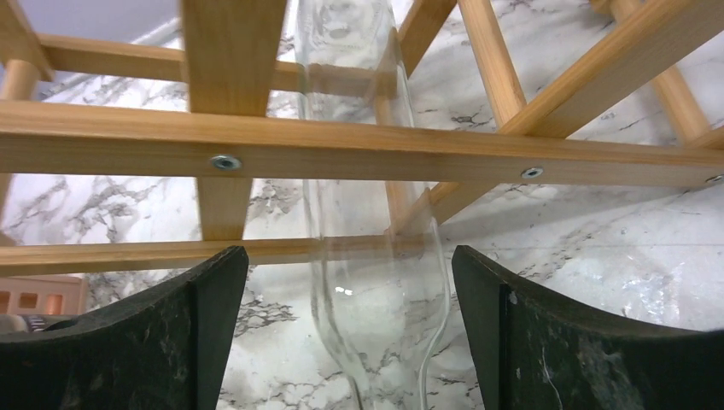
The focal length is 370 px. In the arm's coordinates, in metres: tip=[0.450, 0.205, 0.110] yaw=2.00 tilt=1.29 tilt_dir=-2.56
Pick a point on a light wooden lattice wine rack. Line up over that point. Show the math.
Light wooden lattice wine rack: at (61, 138)
Spot straight below the gripper: (351, 254)
Gap right in the picture ~ -0.022 m
Gap up in the picture ~ 0.007 m
Picture right, in the arm's axes = (cos(yaw), sin(yaw)) = (cos(2.00), sin(2.00)) = (-0.416, 0.909)
Picture up, in the arm's axes = (-sin(yaw), cos(yaw)) = (-0.909, -0.416)
Move = gap right * picture right + gap up * picture up = -0.022 * (-0.416, 0.909) + 0.007 * (-0.909, -0.416) = (0.003, -0.023) m
Goal = tip + move = (0.450, 0.205) + (0.003, -0.023) = (0.453, 0.182) m
Distance to move = sqrt(0.003**2 + (-0.023)**2) = 0.023 m
Lined up before moving (within 0.02 m)? 0.023 >= 0.02, so no
